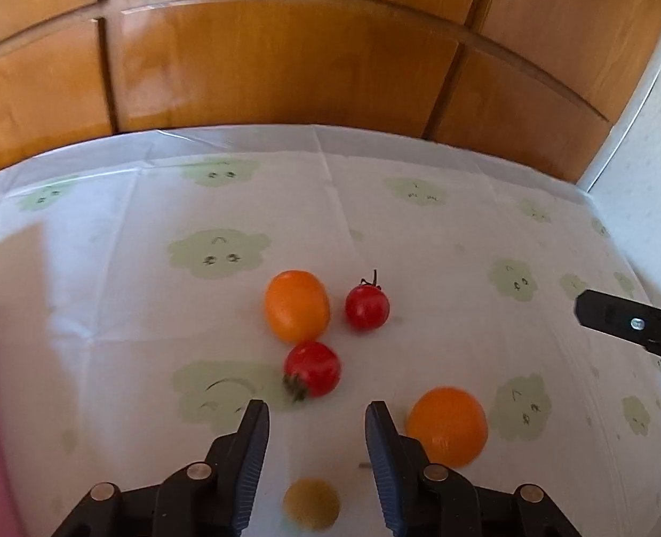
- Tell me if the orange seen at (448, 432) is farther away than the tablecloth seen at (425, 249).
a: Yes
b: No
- b
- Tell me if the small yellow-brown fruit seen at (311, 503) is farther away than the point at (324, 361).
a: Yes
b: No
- b
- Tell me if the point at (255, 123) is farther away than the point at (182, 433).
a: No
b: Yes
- b
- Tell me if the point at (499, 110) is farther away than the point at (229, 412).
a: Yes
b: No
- a
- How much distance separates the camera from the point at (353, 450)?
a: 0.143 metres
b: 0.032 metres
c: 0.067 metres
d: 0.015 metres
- a
